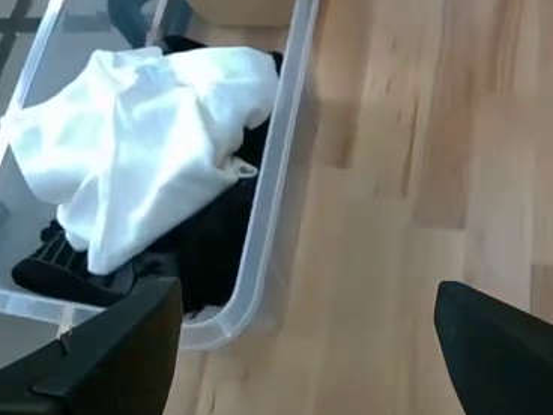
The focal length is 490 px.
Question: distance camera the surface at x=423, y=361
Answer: It's about 13.3 inches away.

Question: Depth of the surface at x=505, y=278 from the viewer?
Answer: That's 13.5 inches.

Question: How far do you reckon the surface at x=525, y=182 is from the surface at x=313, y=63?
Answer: Close to 8.1 inches.

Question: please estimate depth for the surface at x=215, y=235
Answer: It's roughly 11.2 inches from the lens.

